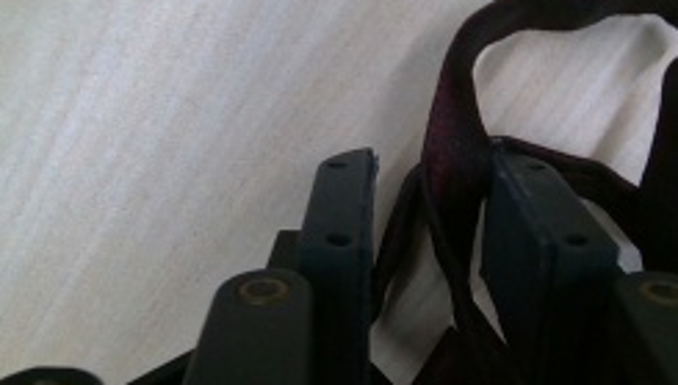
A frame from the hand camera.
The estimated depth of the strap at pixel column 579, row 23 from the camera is 107 mm.
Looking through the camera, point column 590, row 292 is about 73 mm away.
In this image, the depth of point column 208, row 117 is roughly 121 mm.
